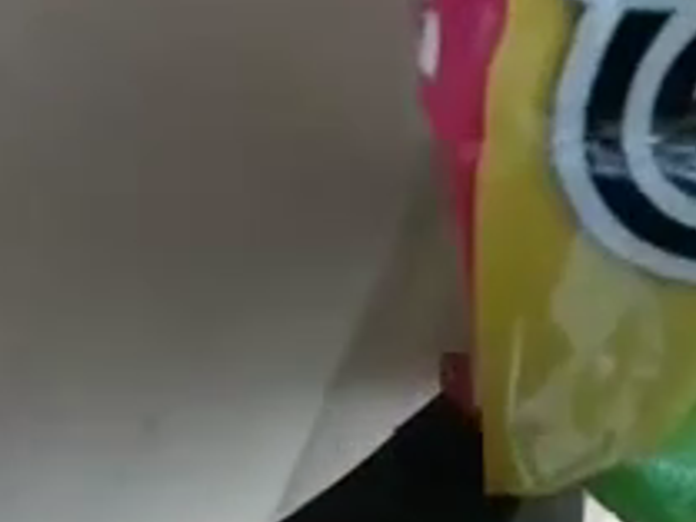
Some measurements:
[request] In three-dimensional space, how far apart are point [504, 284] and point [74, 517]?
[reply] around 41 mm
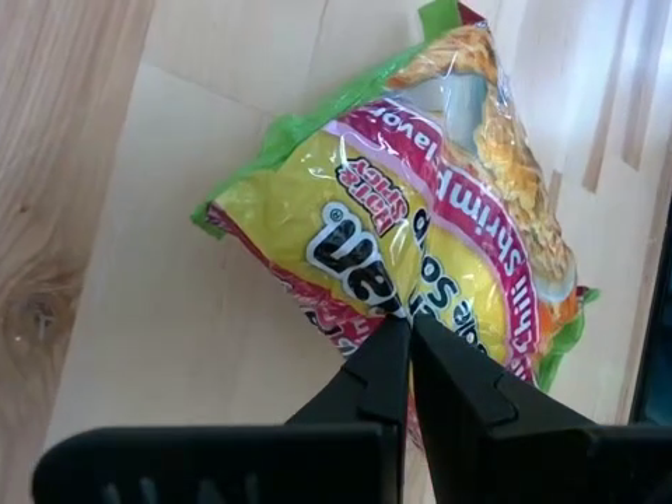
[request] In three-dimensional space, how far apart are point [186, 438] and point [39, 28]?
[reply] around 100 mm
